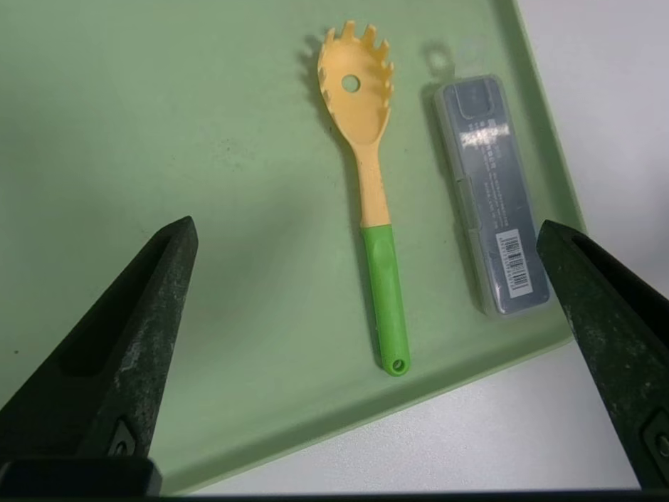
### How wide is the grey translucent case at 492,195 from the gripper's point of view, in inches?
It measures about 1.4 inches.

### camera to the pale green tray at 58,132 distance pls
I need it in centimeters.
It's about 21.9 centimeters away.

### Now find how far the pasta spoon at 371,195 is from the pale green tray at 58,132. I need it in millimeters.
It's about 154 millimeters.

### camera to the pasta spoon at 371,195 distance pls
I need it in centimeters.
Somewhere near 22.8 centimeters.

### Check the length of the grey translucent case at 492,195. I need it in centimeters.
It's about 12.4 centimeters long.

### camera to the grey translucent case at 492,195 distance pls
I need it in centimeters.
The depth is 23.6 centimeters.

